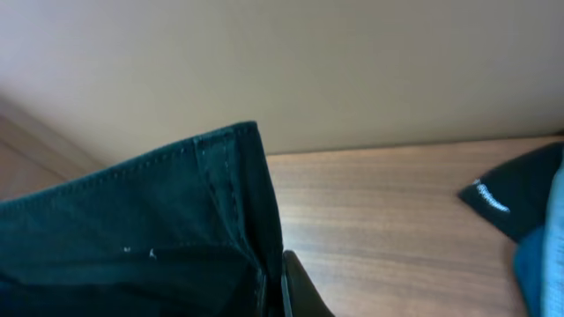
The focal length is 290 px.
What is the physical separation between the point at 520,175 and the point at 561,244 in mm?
120

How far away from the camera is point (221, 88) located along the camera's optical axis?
0.553 m

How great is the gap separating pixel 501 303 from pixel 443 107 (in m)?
0.298

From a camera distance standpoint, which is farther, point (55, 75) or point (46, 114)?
point (46, 114)

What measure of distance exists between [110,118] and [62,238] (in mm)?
637

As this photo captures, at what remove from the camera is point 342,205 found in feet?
1.846

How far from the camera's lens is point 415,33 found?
0.380m

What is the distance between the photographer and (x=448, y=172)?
0.512 metres

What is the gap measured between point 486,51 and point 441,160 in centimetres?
21.2

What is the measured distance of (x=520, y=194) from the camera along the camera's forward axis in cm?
43.4

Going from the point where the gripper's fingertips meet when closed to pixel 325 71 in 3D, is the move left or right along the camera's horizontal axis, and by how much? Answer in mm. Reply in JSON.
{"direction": "right", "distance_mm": 76}

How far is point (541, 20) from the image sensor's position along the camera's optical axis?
335mm

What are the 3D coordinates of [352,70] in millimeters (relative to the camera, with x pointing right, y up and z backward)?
(117, 138, -453)

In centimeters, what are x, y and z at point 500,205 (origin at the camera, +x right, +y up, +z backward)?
(34.3, -7.4, -43.7)

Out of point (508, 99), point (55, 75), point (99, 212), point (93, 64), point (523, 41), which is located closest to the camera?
point (99, 212)

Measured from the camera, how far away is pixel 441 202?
487 mm

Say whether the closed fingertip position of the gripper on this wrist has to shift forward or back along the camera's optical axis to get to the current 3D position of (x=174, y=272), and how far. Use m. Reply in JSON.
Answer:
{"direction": "forward", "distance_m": 0.079}

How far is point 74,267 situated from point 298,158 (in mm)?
523

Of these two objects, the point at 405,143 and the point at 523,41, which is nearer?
the point at 523,41

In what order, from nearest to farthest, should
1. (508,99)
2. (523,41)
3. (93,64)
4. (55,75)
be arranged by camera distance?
(523,41) < (508,99) < (93,64) < (55,75)

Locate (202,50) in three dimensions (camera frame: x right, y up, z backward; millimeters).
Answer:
(-129, 180, -479)

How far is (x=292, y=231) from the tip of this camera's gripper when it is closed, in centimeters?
49.5

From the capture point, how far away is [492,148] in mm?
504

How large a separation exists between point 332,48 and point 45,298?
1.395 ft

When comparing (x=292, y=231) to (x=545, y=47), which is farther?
(x=292, y=231)

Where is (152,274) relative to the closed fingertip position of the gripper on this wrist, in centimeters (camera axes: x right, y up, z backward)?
(-7.9, -3.8, -8.3)

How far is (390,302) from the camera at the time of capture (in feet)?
1.426
